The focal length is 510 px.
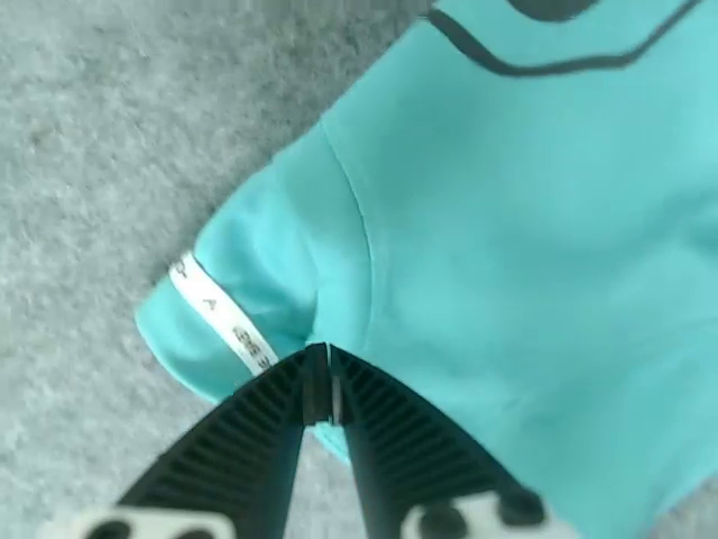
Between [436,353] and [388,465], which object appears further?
[436,353]

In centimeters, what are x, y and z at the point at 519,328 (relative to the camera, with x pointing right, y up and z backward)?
(5.3, -1.9, -15.8)

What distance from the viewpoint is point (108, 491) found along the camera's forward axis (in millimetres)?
229

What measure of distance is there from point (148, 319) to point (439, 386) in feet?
0.312

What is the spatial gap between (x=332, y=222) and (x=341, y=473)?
0.381 ft

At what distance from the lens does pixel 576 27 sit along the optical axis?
0.482 feet

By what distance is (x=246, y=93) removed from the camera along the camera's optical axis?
0.543 feet

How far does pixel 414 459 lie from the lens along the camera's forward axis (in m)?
0.092

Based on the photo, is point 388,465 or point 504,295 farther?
point 504,295

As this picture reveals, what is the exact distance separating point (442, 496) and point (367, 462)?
0.017 meters

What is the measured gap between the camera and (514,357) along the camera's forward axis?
161mm

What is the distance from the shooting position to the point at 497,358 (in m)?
0.161

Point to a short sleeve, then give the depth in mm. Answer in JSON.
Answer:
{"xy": [259, 282], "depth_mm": 155}

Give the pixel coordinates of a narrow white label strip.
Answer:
(219,316)

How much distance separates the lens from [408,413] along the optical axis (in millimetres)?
104

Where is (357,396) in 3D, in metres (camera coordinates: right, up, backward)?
(0.002, -0.029, -0.112)

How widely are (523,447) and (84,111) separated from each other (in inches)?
7.06

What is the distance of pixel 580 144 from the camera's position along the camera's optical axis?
0.144m

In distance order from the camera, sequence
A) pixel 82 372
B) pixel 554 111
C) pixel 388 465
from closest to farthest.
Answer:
pixel 388 465 → pixel 554 111 → pixel 82 372
